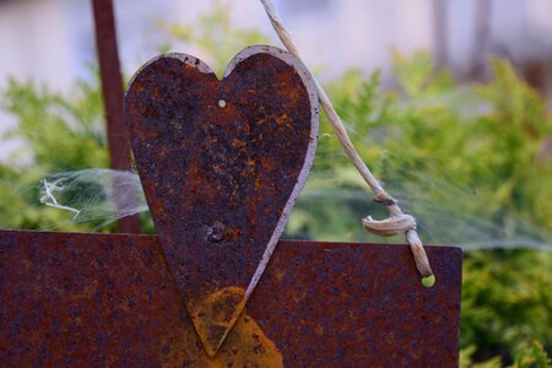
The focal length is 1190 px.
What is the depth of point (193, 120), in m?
0.463
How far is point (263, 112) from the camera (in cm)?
46.2
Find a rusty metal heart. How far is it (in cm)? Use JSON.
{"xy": [221, 169], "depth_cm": 46.4}
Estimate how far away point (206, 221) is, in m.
0.465
